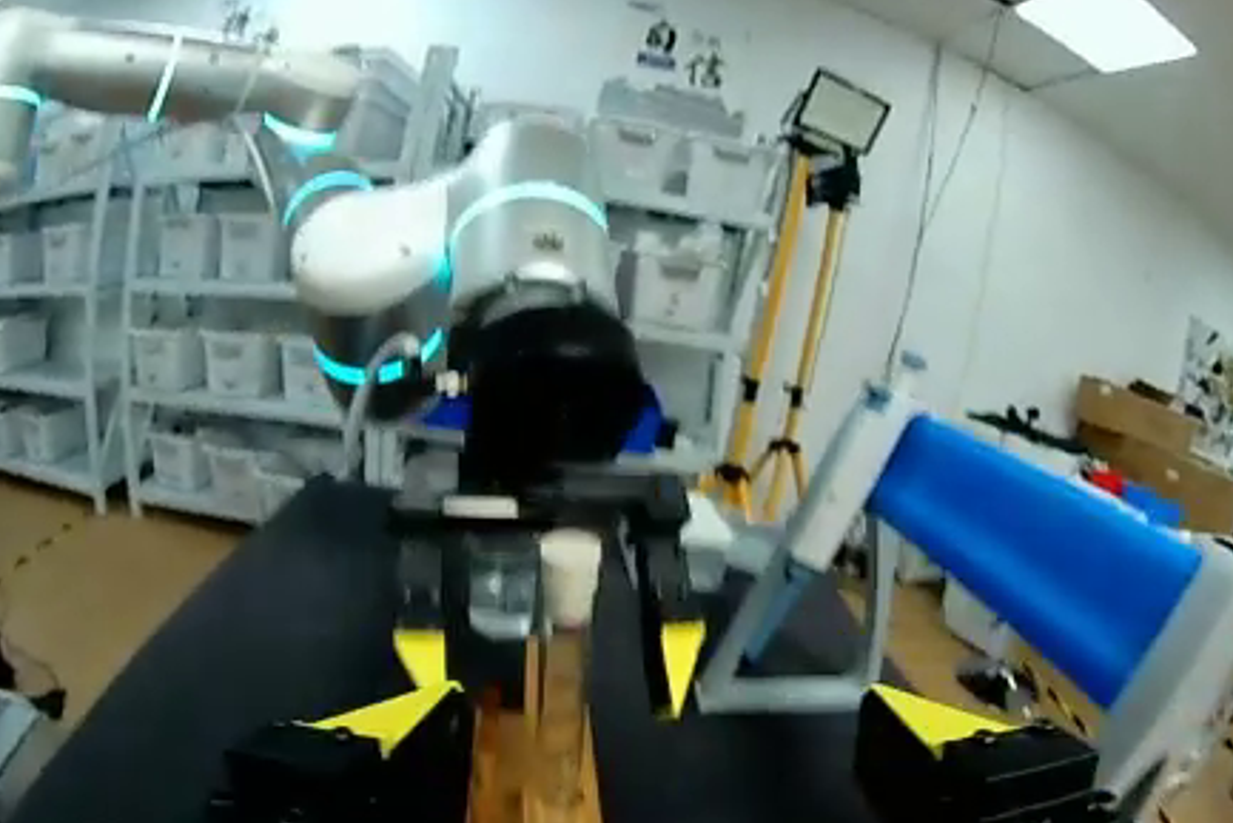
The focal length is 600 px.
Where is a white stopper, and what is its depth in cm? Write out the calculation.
Location: (570, 553)
Edge pixels: (569, 531), (569, 627)
Apparent size = 627 - 531 = 96 px
Real size: about 3.5 cm
Distance = focal length * real size / apparent size = 600 * 3.5 / 96 = 21.9 cm
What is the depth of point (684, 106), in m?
2.085
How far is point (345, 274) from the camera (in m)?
0.295
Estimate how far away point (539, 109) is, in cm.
156.2
